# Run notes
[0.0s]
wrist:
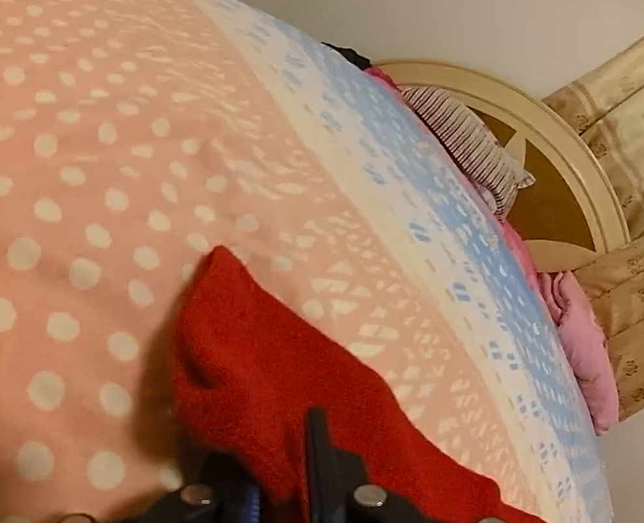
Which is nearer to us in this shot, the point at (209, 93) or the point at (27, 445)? point at (27, 445)
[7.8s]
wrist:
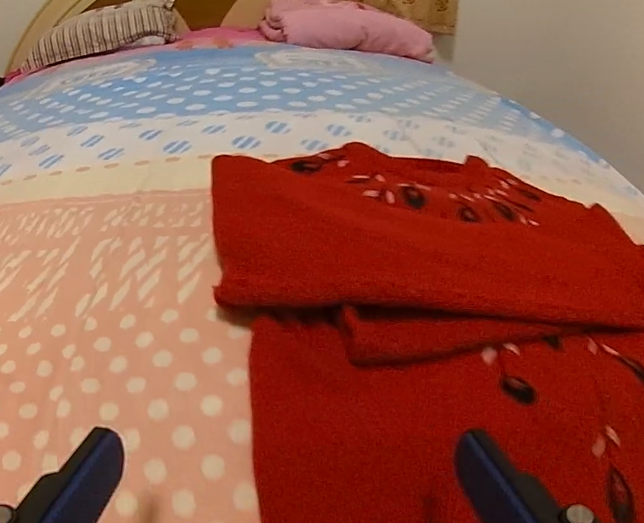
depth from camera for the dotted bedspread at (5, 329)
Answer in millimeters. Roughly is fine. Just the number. 181
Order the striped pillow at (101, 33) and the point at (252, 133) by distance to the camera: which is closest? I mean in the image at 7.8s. point at (252, 133)
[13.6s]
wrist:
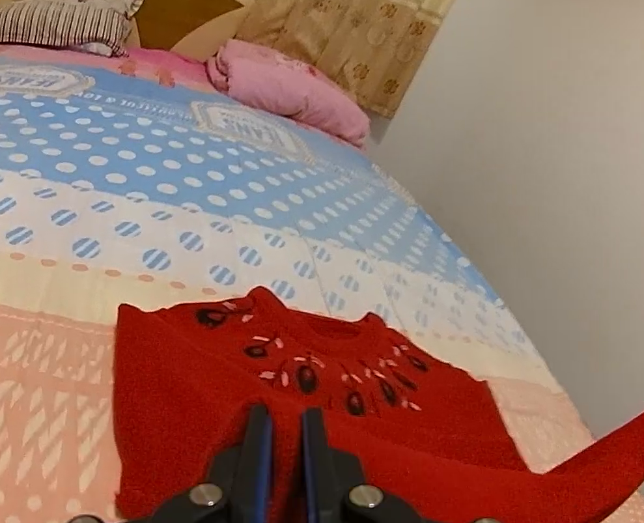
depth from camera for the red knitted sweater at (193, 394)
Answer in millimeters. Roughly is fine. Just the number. 243
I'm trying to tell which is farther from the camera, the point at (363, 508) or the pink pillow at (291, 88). pink pillow at (291, 88)
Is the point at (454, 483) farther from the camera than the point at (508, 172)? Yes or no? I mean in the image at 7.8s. No.
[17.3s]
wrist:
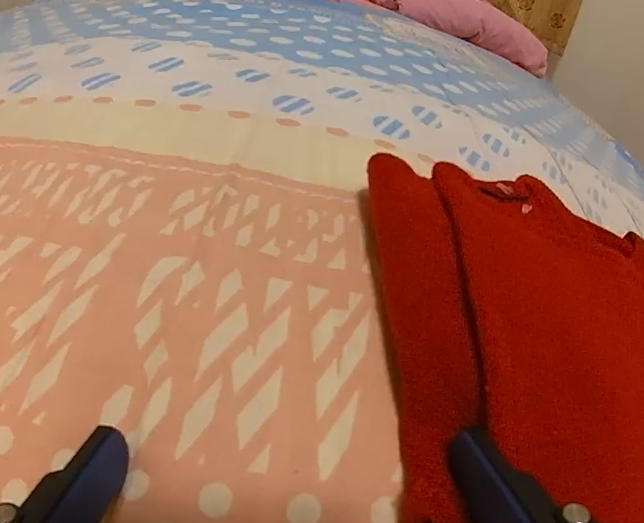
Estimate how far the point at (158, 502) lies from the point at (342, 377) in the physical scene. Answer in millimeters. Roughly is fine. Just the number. 70
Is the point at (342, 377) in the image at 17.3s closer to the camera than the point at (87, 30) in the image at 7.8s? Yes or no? Yes.
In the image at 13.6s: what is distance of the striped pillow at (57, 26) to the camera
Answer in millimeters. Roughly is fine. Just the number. 975
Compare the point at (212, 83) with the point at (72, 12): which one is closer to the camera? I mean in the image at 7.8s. point at (212, 83)
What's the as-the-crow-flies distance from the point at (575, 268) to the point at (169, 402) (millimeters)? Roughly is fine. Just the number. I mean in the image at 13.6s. 1556
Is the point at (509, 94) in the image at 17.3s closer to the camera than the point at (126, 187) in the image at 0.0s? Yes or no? No.
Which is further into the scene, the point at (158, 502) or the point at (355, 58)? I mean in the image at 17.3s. point at (355, 58)
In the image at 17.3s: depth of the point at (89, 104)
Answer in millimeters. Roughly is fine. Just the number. 223
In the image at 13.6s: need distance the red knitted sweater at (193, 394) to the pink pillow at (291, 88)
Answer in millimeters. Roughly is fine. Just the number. 1193
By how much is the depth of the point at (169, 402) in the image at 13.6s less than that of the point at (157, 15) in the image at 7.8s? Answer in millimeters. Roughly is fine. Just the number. 983
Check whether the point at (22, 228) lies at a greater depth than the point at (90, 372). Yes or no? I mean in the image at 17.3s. Yes.
